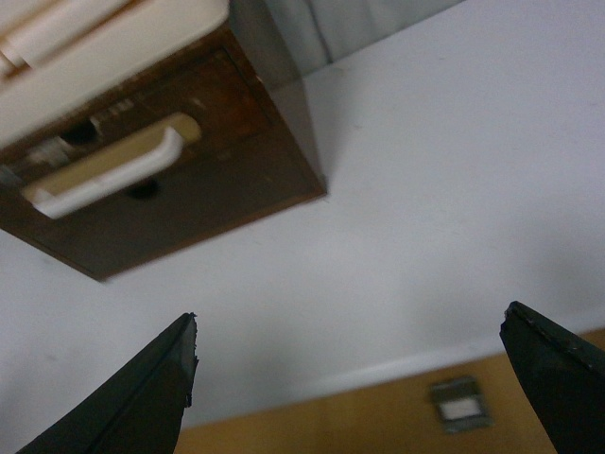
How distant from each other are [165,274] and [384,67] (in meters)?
0.397

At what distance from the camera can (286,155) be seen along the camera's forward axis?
1.210 ft

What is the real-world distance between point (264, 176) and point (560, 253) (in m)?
0.274

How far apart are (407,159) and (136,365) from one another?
0.380 meters

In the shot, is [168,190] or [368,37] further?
[368,37]

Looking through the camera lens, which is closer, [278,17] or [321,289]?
[321,289]

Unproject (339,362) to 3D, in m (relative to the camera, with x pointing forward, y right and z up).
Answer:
(0.320, 0.031, -0.112)

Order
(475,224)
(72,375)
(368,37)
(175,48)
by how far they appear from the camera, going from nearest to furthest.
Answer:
(175,48) < (475,224) < (72,375) < (368,37)

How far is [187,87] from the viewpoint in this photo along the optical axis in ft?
0.973

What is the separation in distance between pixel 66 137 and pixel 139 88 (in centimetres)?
8.9

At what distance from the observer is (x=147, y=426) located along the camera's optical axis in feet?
0.245

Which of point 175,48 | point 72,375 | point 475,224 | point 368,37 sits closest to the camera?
point 175,48

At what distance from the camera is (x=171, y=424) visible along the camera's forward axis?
84 mm

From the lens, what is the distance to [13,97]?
0.950 ft

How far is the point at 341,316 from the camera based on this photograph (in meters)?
0.342

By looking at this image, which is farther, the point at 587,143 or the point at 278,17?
the point at 278,17

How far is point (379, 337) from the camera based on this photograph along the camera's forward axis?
0.317 meters

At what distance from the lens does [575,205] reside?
1.025 ft

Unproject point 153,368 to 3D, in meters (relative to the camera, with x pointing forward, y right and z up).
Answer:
(0.077, -0.031, -0.028)

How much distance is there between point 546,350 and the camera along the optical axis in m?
0.083

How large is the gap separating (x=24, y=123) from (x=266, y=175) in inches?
8.38

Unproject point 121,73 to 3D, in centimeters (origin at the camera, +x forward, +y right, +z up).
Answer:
(28.1, -13.6, 11.9)

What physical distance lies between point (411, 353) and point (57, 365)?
0.424m
